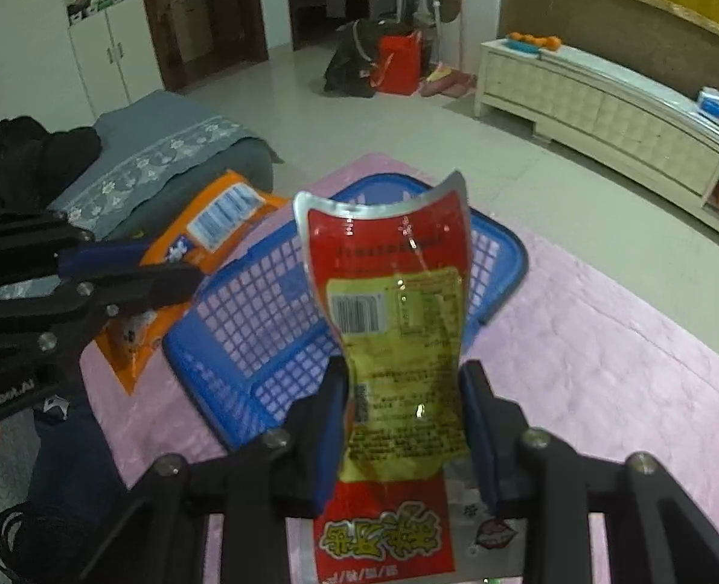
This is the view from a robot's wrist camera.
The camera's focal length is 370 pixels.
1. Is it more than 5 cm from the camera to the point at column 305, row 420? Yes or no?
yes
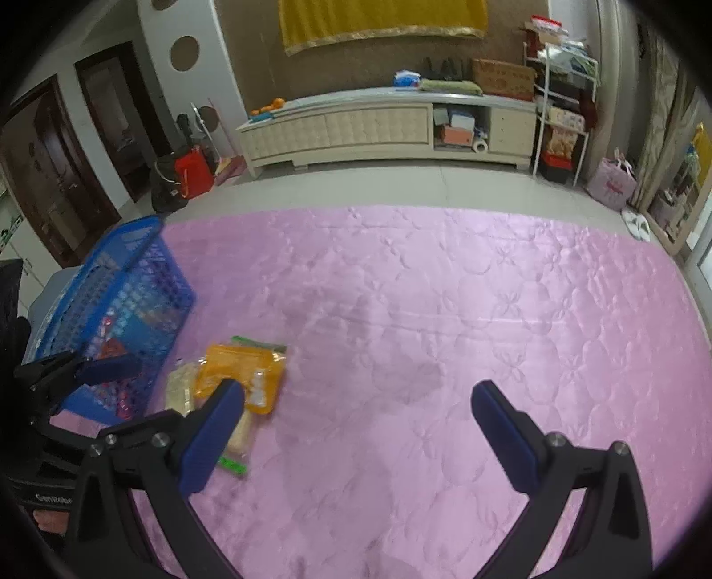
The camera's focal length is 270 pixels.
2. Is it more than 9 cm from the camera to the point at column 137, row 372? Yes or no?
yes
